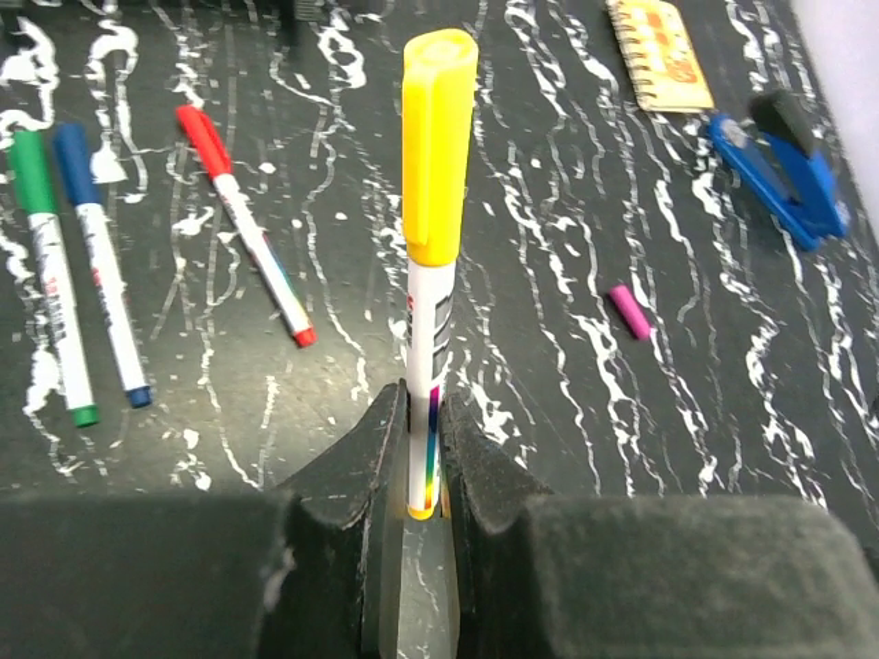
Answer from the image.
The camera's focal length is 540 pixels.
The longest measurement of the yellow cap near (x=441, y=58) is around 4 cm.
The estimated width of the yellow cap near (x=441, y=58) is 1 cm.
The real-world distance between the yellow cap near (x=441, y=58) and the pen near (x=197, y=124) is approximately 25 cm.
Looking at the pen near (x=197, y=124) and the yellow cap near (x=441, y=58), the camera sits closer to the yellow cap.
